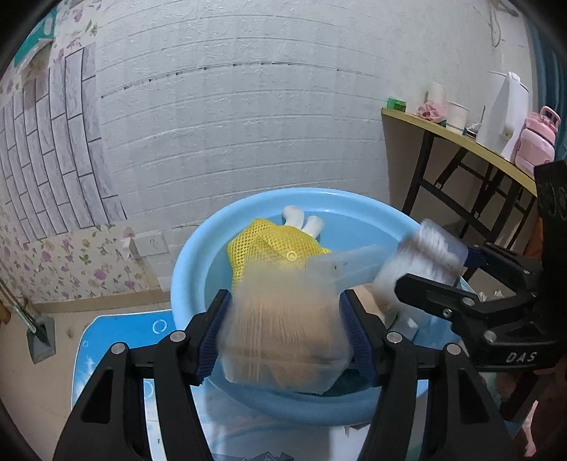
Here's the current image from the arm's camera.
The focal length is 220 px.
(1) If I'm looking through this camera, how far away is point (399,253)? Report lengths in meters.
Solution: 0.151
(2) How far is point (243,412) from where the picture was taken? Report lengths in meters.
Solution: 0.144
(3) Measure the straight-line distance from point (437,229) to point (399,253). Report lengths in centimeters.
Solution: 4.1
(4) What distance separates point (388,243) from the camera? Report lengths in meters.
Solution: 0.240
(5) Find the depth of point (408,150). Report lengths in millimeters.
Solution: 736
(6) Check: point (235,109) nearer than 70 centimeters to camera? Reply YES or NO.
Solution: YES
